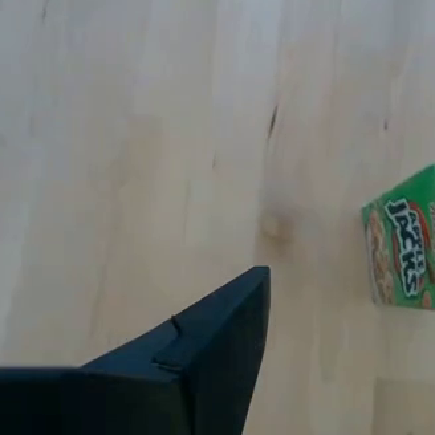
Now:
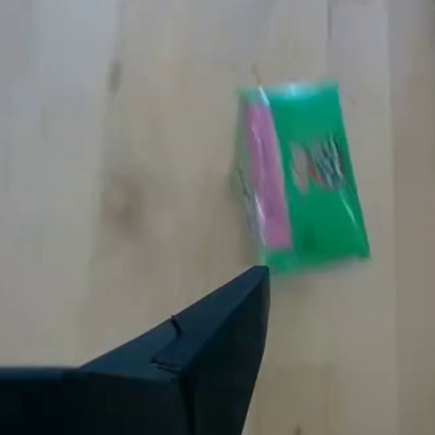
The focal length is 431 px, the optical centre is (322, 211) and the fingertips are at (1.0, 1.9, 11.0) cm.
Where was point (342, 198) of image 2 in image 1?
out of view
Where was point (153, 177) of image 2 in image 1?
[299, 211]
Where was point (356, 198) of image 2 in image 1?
out of view
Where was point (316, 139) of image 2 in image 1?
out of view
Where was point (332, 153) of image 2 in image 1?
out of view
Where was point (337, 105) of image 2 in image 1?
out of view
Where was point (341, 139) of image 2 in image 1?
out of view
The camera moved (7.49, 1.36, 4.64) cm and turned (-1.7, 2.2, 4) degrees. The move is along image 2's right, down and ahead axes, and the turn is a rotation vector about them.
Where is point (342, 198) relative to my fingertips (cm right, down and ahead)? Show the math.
Same point in image 1: out of view, so can't triangulate
Estimated depth ≈ 15.6 cm
Right of the camera = (x − centre x) × depth ÷ focal length = (342 − 322) × 15.6 ÷ 431 = 0.7 cm
Down from the camera = (y − centre y) × depth ÷ focal length = (198 − 211) × 15.6 ÷ 431 = -0.5 cm
From the fingertips = (right, down, depth) − fingertips = (0.7, -0.5, 15.6) − (1.0, 1.9, 11.0) = (-0.3, -2.4, 4.6) cm
Would closing now pinch that exact spot? no
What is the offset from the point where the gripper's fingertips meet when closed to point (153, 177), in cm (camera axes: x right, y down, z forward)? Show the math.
Same point in image 1: (299, 211)
Lens distortion: small
With the camera's turn undone = (299, 211) rotated by (1.7, -2.2, -4) degrees = (282, 200)
Shift in x = 282 − 153 = 129 px
Pixels from centre = 282 − 322 = -40 px
Depth = (focal length × move right − pixels from centre × move ahead) ÷ shift = (431 × 7.49 − (-40) × 4.64) ÷ 129 = (3228.19 − (-185.6)) ÷ 129 = 3413.79 ÷ 129 = 26.5 cm
Right of the camera = (x − centre x) × depth ÷ focal length = (153 − 322) × 26.5 ÷ 431 = -10.4 cm
Down from the camera = (y − centre y) × depth ÷ focal length = (177 − 211) × 26.5 ÷ 431 = -2.1 cm
From the fingertips = (right, down, depth) − fingertips = (-10.4, -2.1, 26.5) − (1.0, 1.9, 11.0) = (-11.4, -4.0, 15.5) cm
Would closing now pinch that exact spot? no
